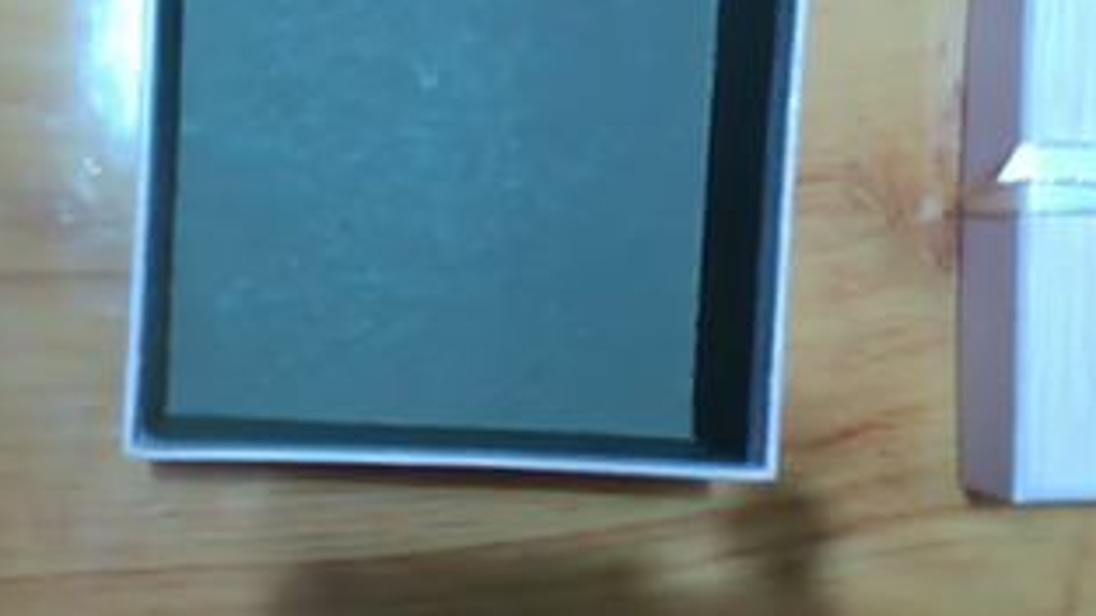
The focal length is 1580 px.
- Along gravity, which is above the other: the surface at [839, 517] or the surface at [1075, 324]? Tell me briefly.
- The surface at [1075, 324] is higher.
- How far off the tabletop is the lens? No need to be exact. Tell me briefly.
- The camera is at 16 inches.
